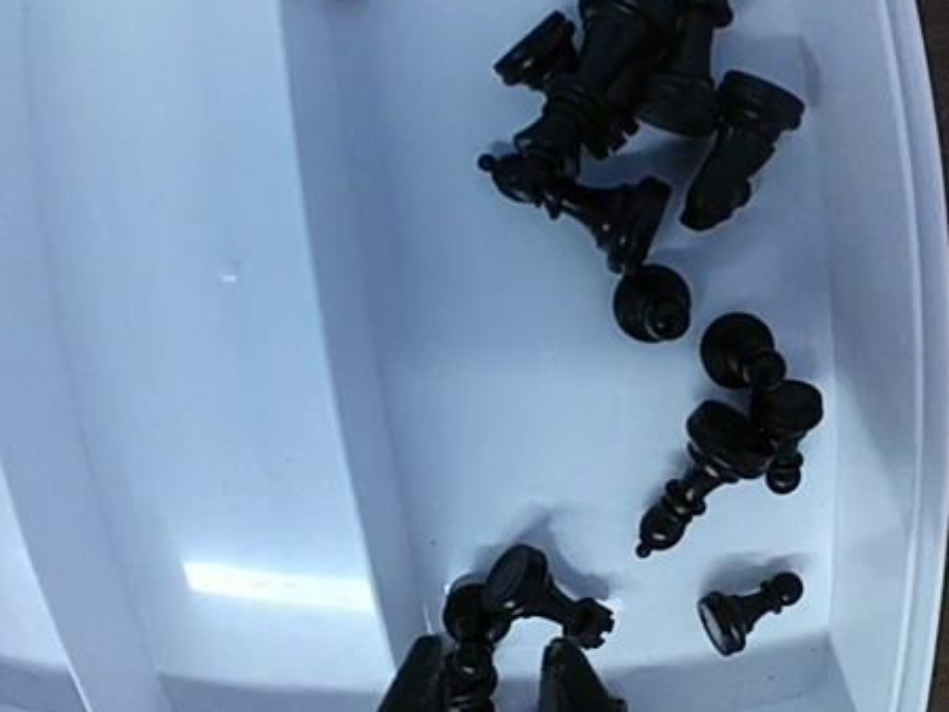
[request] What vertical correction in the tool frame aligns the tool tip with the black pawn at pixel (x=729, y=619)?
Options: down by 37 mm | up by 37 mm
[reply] down by 37 mm
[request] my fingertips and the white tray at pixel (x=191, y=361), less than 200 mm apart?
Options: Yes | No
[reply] Yes
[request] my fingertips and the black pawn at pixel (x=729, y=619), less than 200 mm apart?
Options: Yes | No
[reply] Yes
